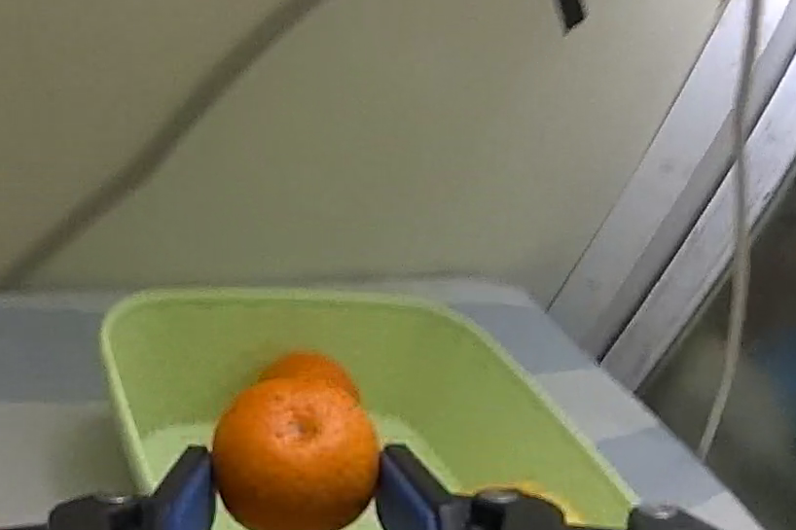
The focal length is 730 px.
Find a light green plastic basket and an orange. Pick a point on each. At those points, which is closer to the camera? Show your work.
Light green plastic basket: pixel (443, 392), depth ≈ 32.5 cm
Orange: pixel (297, 449), depth ≈ 13.0 cm
Compare the depths: 13.0 < 32.5
Answer: orange
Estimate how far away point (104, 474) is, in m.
0.25
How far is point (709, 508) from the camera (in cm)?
36.2
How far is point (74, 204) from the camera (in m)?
0.32
